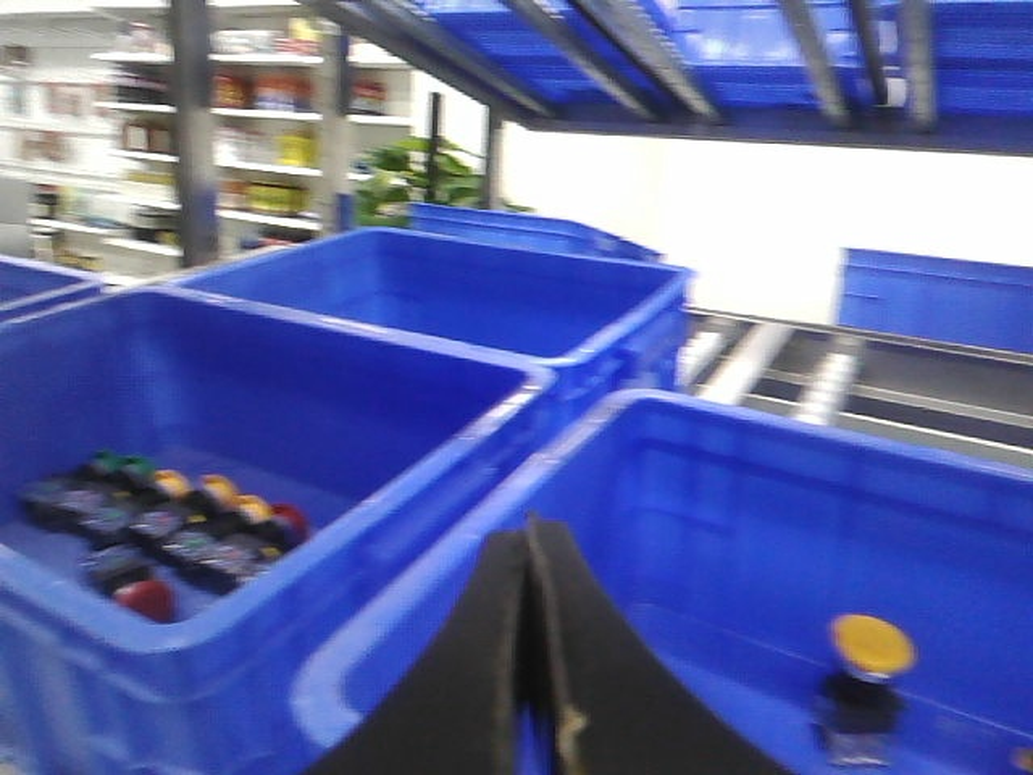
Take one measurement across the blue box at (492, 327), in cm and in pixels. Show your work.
True span ≈ 46.2 cm
Edge pixels: (182, 285), (675, 352)
Span in pixels = √((675 − 182)² + (352 − 285)²) = 498 px
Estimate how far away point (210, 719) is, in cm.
30.8
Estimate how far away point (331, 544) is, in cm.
35.2
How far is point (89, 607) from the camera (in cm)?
31.0
